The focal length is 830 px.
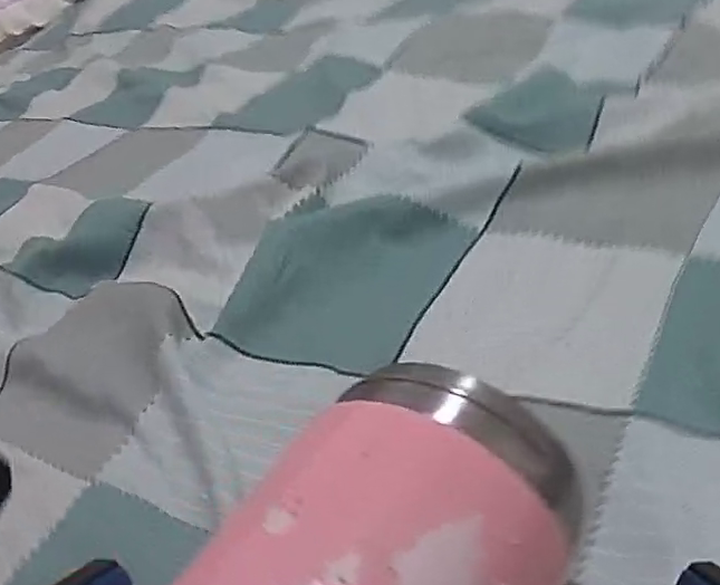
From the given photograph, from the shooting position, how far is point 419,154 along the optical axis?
0.444m

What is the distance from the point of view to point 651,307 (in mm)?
321

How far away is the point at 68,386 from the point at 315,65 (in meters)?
0.366

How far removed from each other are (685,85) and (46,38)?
86.0 cm

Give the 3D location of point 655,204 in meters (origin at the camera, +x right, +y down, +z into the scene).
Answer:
(0.142, -0.044, 0.382)

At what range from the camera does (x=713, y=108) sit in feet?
1.387

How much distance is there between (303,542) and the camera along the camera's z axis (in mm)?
171

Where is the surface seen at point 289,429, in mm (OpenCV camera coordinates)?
(-27, 52, 315)

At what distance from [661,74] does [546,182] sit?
6.33 inches

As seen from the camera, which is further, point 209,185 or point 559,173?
point 209,185

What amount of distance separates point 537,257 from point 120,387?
0.193m

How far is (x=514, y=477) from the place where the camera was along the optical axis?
18.7 cm

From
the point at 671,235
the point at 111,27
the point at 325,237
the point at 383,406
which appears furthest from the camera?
the point at 111,27

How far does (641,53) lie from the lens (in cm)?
52.9

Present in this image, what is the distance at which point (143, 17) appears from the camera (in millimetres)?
923

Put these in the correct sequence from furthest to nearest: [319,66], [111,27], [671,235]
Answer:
[111,27] > [319,66] > [671,235]

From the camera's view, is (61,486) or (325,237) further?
(325,237)

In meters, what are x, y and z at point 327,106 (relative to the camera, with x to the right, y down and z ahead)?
(-0.023, -0.128, 0.563)

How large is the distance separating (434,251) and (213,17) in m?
0.587

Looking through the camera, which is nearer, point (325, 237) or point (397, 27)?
point (325, 237)

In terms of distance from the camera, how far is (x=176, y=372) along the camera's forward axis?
336 millimetres

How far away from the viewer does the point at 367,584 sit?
16.4 centimetres

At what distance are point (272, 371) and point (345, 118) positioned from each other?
0.250 metres
